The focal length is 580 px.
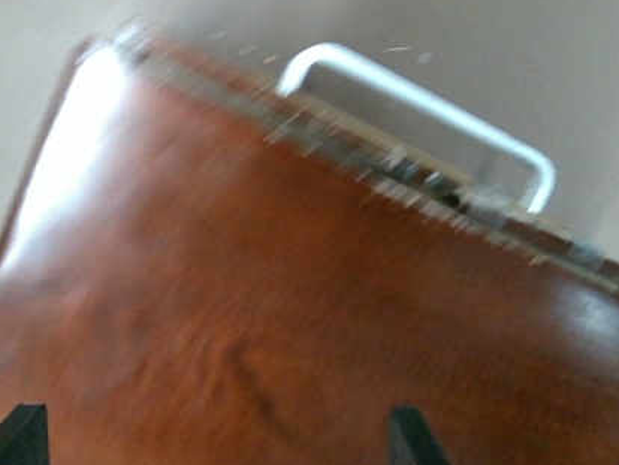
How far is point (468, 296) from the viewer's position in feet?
0.94

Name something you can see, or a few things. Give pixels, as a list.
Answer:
- handle [437, 108]

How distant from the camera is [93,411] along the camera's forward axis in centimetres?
26.7

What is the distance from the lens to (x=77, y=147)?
234 mm

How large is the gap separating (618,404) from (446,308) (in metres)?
0.12

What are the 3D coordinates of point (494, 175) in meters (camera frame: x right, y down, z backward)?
(0.155, -0.049, -0.503)

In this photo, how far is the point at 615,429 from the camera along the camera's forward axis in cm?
32.7

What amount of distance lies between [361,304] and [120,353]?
0.11 meters

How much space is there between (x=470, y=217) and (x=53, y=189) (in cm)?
19.0

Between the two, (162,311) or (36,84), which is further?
(36,84)

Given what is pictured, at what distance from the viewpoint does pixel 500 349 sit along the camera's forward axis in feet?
0.98

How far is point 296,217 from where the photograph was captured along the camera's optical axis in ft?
0.85

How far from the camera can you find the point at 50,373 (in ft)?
0.85

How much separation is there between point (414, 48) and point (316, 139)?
0.24m

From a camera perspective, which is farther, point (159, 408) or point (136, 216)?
point (159, 408)

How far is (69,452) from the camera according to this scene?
271mm

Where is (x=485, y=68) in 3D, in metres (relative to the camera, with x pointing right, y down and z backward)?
(0.141, -0.133, -0.475)
